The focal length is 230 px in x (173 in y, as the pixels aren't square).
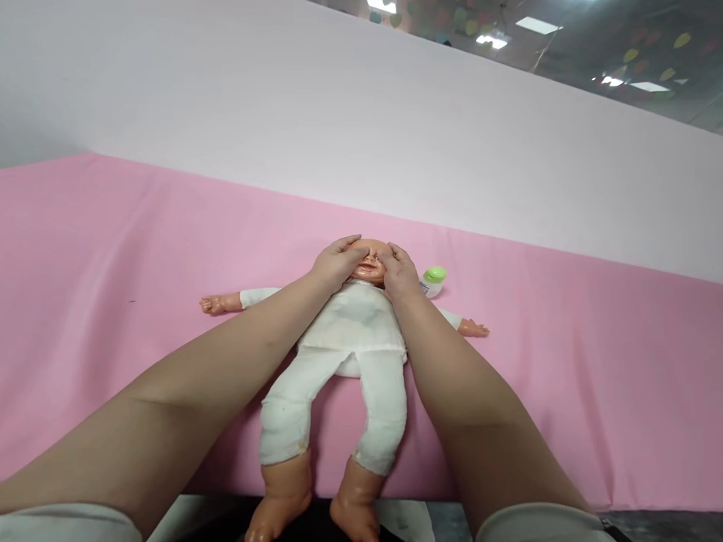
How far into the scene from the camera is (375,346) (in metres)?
0.314

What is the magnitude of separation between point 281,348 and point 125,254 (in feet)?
1.341

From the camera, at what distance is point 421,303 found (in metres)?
0.370

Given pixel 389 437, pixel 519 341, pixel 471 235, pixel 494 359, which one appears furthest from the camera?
pixel 471 235

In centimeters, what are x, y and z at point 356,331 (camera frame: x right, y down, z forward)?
(-0.5, 11.3, 33.0)

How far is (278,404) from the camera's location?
0.832 ft

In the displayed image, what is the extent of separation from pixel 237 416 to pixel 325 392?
101 mm

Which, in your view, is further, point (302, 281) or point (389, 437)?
point (302, 281)

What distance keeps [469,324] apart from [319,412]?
30.9cm

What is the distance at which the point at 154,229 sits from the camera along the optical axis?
54.4 centimetres

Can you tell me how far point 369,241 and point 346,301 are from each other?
0.162m

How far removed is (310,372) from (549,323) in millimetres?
538

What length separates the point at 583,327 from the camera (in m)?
0.513

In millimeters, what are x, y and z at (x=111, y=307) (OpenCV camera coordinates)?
(-376, 73, 393)

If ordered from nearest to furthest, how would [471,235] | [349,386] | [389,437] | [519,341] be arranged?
[389,437] < [349,386] < [519,341] < [471,235]

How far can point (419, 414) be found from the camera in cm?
30.9

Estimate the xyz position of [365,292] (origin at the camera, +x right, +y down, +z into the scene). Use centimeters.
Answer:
(0.9, 4.8, 40.2)

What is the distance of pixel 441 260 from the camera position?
625mm

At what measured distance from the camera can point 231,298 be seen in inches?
15.63

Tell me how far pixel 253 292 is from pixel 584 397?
60.7 centimetres

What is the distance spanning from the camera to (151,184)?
0.683m
